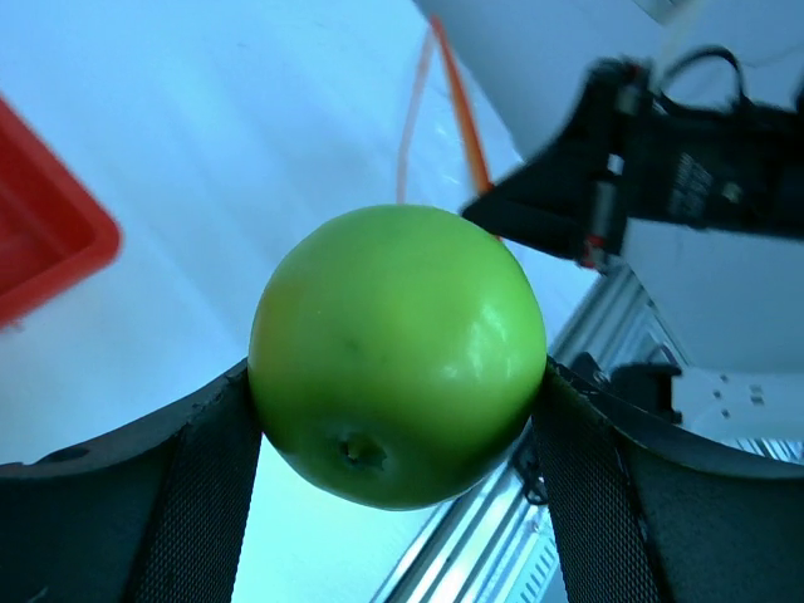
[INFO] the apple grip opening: 7 centimetres.
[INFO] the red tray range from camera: 34 centimetres.
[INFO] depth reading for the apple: 10 centimetres.
